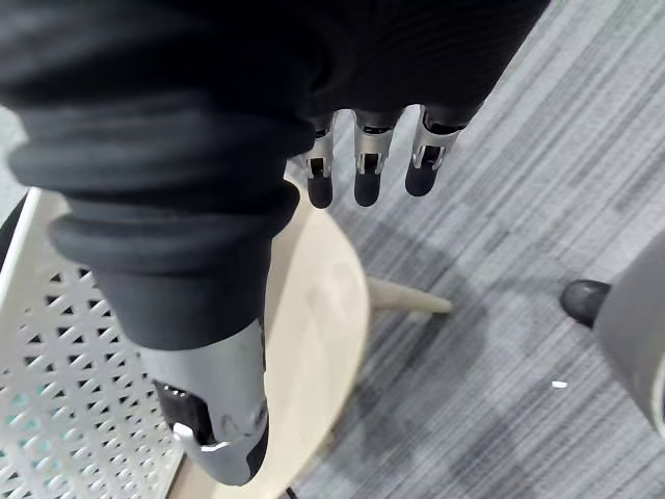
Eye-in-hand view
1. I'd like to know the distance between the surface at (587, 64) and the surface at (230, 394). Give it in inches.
30.2 inches
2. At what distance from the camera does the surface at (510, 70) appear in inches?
23.3 inches
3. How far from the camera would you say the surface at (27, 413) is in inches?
5.4 inches
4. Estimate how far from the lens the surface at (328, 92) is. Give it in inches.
2.7 inches
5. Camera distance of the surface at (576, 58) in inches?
21.5 inches
